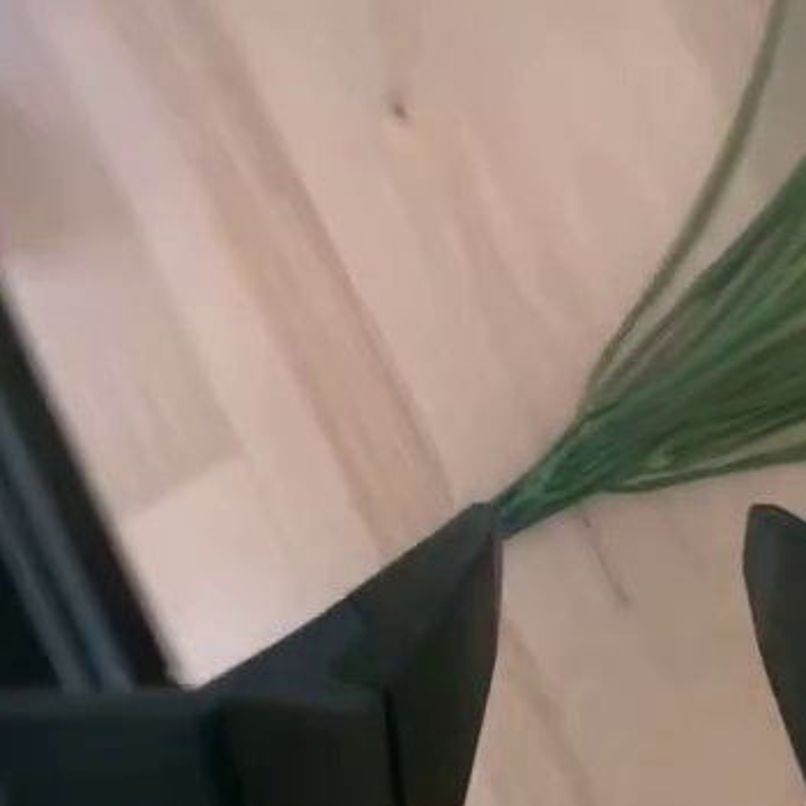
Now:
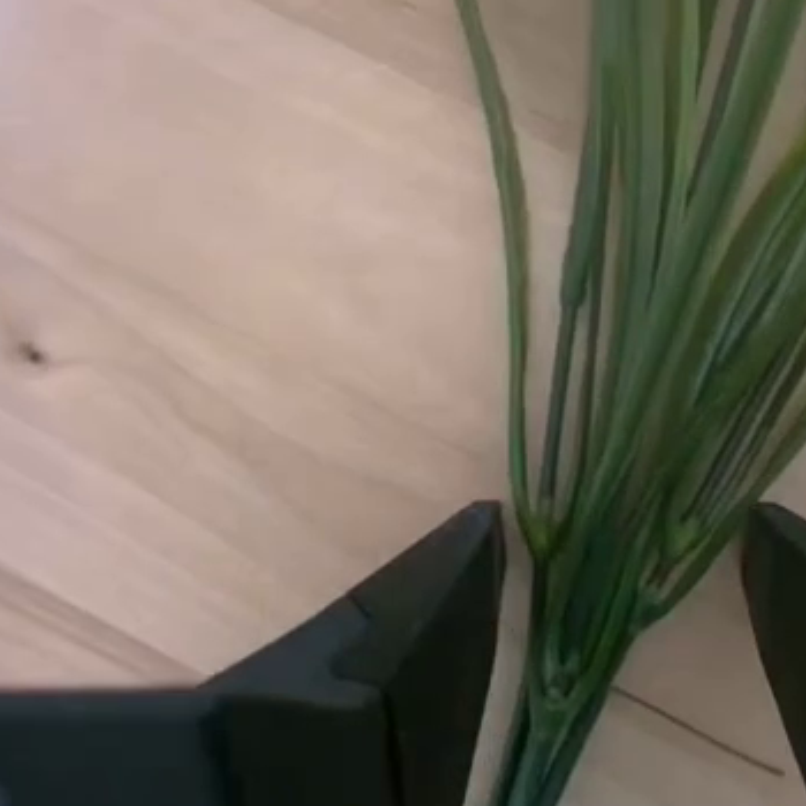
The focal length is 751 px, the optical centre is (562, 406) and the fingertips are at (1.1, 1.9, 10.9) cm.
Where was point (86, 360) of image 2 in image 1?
[424, 133]
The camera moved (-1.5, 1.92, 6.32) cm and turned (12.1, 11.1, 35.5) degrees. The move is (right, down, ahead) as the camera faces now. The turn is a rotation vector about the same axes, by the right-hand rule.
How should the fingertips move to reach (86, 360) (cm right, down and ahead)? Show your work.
Same point in image 1: (424, 133)
Lens distortion: small
Without the rotation = (424, 133) rotated by (-12.1, -11.1, -35.5) degrees = (190, 457)
Parallax in x = 190 - 86 = 104 px
Pixels from centre = 190 - 562 = -372 px
Depth = (focal length * move right - pixels from centre * move ahead) / parallax = (751 * (-1.5) - (-372) * 6.32) / 104 = (-1126.5 - (-2351.04)) / 104 = 1224.54 / 104 = 11.8 cm
Right of the camera = (x - centre x) * depth / focal length = (86 - 562) * 11.8 / 751 = -7.5 cm
Down from the camera = (y - centre y) * depth / focal length = (360 - 406) * 11.8 / 751 = -0.7 cm
Offset = (right, down, depth) - fingertips = (-7.5, -0.7, 11.8) - (1.1, 1.9, 10.9) = (-8.6, -2.6, 0.9) cm
Would the fingertips close on that exact spot? no
